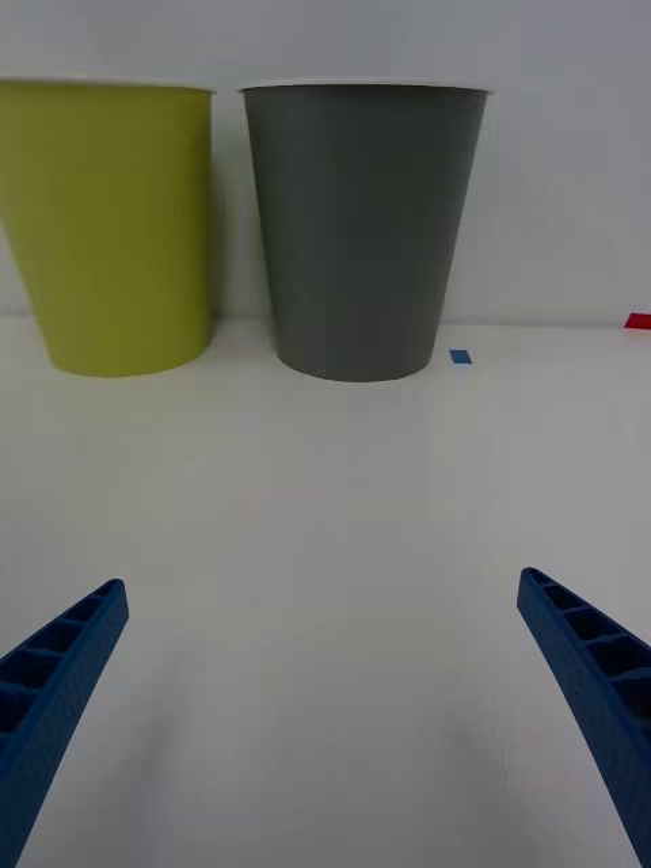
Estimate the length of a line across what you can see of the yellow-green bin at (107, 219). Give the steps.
True size ≈ 22.8 cm
Edges: (105, 83), (105, 376)
Size in the image = 376 - 83 = 293 px
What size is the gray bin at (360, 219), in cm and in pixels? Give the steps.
True size ≈ 22.4 cm
Edges: (365, 84), (365, 380)
Size in the image = 380 - 84 = 296 px
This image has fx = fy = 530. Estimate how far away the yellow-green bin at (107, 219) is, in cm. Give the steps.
Depth = focal length * true size / size in the image = 530 * 22.8 / 293 = 41.2 cm
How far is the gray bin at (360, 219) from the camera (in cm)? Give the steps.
Depth = focal length * true size / size in the image = 530 * 22.4 / 296 = 40.1 cm
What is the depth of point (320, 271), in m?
0.431
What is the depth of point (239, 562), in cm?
28.1
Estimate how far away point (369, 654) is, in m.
0.232
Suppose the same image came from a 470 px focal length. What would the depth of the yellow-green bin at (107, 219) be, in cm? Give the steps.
Depth = focal length * true size / size in the image = 470 * 22.8 / 293 = 36.6 cm
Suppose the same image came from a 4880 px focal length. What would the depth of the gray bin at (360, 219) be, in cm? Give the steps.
Depth = focal length * true size / size in the image = 4880 * 22.4 / 296 = 369.3 cm
